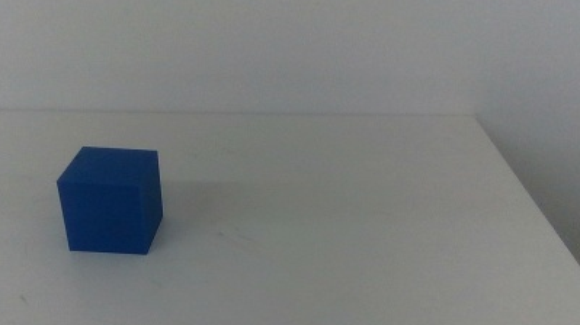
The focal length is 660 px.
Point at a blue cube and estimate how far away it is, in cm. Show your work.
Location: (109, 199)
Opposite edges: (107, 251), (112, 148)
Apparent span = sqrt((112 - 107)^2 + (251 - 148)^2) = 103 px
Physical span: about 6.8 cm
Depth = focal length * physical span / apparent span = 660 * 6.8 / 103 = 43.6 cm
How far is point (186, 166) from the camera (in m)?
0.541
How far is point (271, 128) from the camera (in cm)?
60.8
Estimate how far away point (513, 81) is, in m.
0.630
